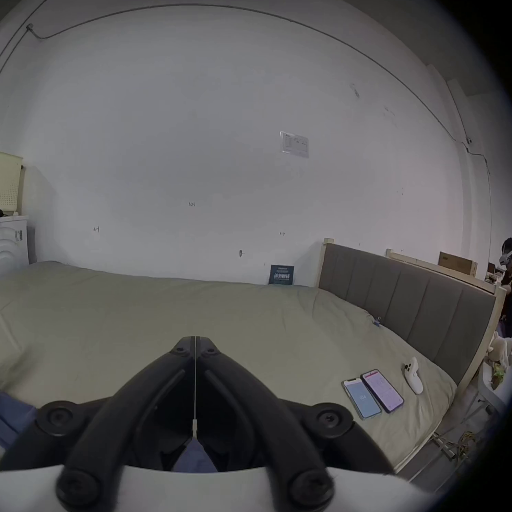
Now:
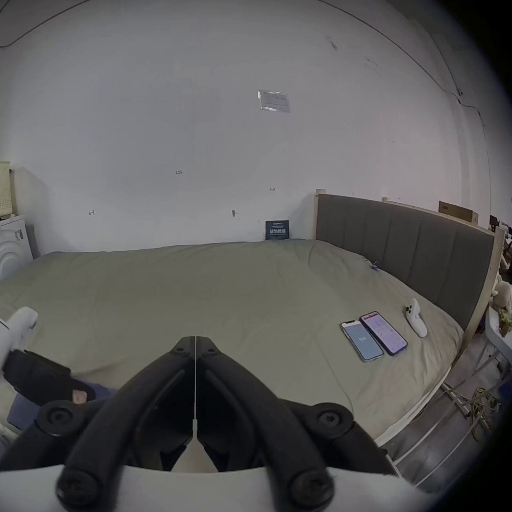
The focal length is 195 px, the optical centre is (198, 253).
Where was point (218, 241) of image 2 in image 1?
[221, 280]
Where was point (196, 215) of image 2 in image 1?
[203, 250]
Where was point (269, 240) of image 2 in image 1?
[272, 284]
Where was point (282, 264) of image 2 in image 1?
[286, 314]
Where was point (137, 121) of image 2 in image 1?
[158, 144]
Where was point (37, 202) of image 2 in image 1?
[43, 206]
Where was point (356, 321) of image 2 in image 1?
[358, 379]
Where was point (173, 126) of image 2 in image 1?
[193, 155]
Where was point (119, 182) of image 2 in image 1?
[129, 203]
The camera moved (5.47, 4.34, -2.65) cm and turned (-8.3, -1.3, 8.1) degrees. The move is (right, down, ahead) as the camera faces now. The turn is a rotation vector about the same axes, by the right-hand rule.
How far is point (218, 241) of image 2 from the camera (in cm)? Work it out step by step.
In image 1: (221, 280)
Lens distortion: small
Without the rotation = (221, 280) rotated by (8.3, 1.3, -8.1) degrees = (227, 248)
Parallax in x = 227 − 218 = 9 px, too small to triangulate
Depth by eye ≈ 129.4 cm
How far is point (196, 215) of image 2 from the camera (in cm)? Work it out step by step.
In image 1: (203, 250)
Lens distortion: small
Without the rotation = (203, 250) rotated by (8.3, 1.3, -8.1) degrees = (205, 221)
Parallax in x = 205 − 196 = 9 px, too small to triangulate
Depth by eye ≈ 124.3 cm
